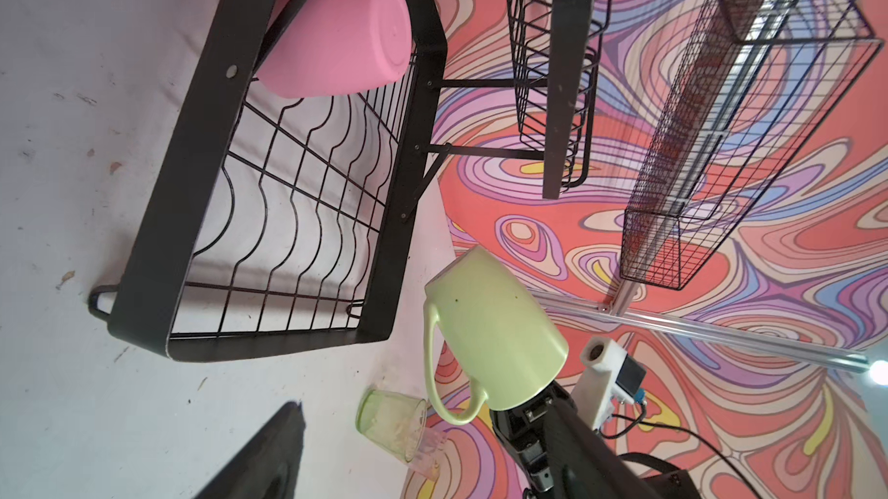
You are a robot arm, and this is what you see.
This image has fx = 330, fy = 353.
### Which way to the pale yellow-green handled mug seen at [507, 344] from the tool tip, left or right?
Right

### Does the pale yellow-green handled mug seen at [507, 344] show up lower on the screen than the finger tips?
No

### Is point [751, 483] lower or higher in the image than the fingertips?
Lower

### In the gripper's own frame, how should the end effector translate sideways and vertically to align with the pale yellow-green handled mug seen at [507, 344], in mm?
Right: 62 millimetres / down: 83 millimetres

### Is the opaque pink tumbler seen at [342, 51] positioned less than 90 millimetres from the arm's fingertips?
No

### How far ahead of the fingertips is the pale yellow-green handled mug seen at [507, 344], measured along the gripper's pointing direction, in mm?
Roughly 116 millimetres

